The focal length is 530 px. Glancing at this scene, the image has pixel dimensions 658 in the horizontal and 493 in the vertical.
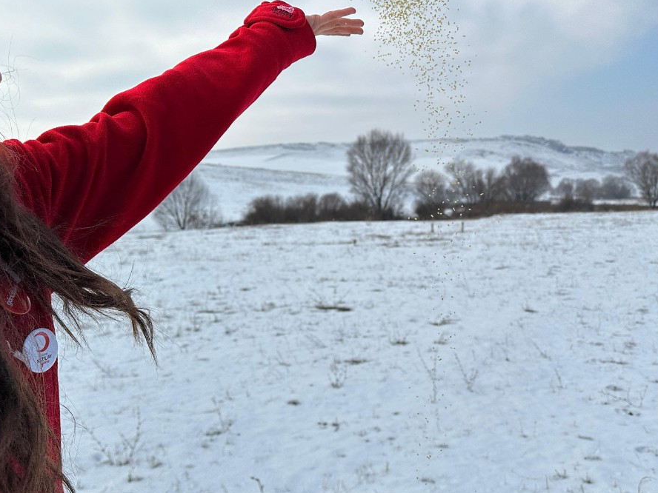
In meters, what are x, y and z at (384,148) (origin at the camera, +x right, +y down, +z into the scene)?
(1.82, -3.22, 17.40)

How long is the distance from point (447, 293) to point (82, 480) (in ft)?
24.8

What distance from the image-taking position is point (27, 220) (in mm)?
1041

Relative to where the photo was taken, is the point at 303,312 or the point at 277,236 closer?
the point at 303,312

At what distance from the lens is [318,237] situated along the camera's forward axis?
887 inches

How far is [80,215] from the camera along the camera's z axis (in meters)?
1.29

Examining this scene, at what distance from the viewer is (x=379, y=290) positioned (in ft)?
34.8

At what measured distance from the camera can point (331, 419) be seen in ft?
15.8

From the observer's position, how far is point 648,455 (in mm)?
3910

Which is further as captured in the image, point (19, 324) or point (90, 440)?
point (90, 440)

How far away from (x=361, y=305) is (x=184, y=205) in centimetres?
3273

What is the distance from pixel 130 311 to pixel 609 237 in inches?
829

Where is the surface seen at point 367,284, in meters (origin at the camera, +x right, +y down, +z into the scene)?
(0.81, 0.81, 11.25)

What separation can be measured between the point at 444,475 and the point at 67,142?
11.5 ft

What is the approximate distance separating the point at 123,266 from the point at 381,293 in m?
7.92

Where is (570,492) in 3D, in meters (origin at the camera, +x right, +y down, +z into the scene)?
(1.61, 1.64, 3.50)

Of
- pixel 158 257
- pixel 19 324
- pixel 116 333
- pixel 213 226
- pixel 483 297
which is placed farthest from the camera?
pixel 213 226

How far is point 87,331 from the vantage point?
26.8 feet

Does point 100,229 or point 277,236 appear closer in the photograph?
point 100,229

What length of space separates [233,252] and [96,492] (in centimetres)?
1422

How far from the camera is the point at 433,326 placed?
7794 mm

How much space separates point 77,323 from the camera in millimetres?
1174

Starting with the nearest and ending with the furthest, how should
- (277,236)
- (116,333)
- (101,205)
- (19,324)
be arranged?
1. (19,324)
2. (101,205)
3. (116,333)
4. (277,236)
